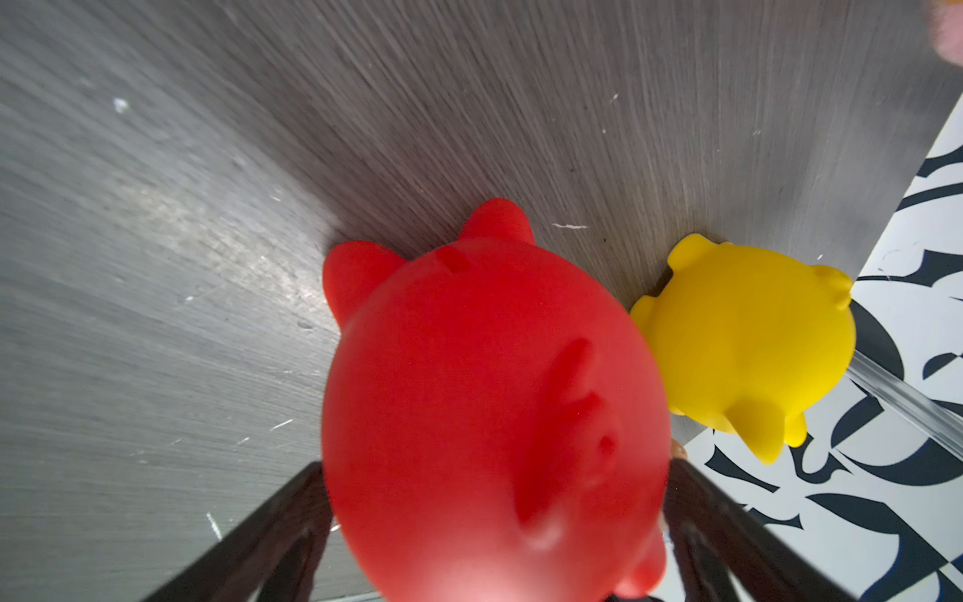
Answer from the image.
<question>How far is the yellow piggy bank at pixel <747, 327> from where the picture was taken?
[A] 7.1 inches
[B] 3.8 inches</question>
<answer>A</answer>
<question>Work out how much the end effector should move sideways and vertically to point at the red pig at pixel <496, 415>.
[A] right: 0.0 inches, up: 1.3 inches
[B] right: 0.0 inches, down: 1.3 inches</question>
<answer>A</answer>
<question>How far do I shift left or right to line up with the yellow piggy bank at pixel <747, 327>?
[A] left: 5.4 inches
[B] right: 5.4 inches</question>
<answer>B</answer>
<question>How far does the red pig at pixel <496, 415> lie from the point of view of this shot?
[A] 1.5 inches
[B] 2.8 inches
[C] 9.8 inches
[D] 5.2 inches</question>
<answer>B</answer>
